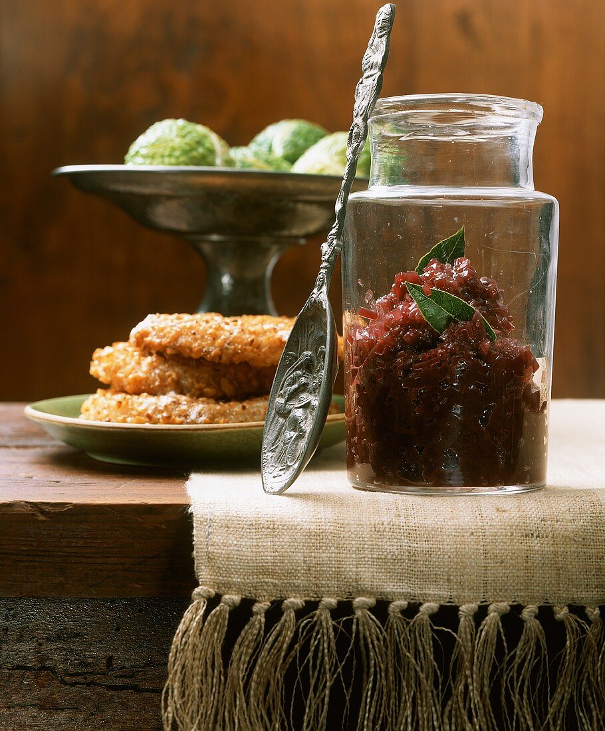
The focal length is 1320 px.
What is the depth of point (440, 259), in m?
0.579
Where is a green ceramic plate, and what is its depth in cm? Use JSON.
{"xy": [161, 437], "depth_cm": 62.1}
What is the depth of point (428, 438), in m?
0.557
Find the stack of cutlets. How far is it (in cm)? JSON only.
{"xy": [189, 371], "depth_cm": 66.1}
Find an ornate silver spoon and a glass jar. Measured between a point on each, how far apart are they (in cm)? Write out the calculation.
Ornate silver spoon: pixel (315, 315), depth ~ 58.6 cm
Glass jar: pixel (451, 299), depth ~ 55.2 cm
Gap in the image plane ~ 5.6 cm
Depth gap = 58.6 - 55.2 = 3.4 cm
Distance = sqrt(gap in the image plane**2 + depth gap**2) = sqrt(5.6**2 + 3.4**2) = 6.6 cm
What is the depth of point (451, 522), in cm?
54.2
